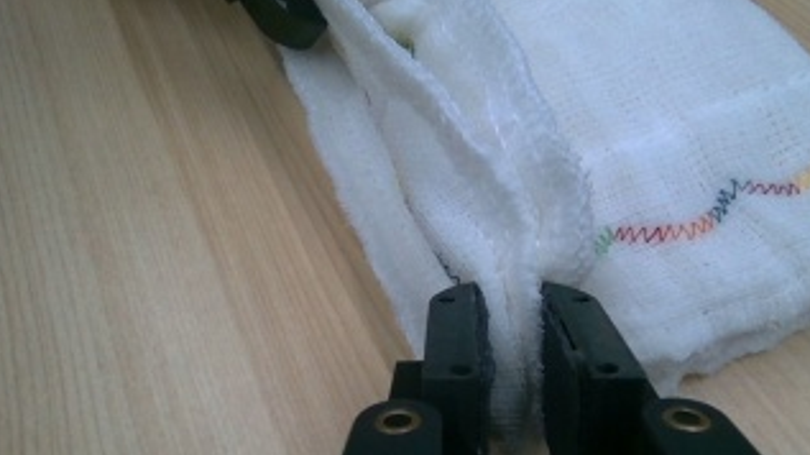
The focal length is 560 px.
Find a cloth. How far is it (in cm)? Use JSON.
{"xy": [599, 139], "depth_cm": 13.2}
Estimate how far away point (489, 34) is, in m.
0.121
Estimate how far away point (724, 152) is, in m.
0.131
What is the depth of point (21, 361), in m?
0.127
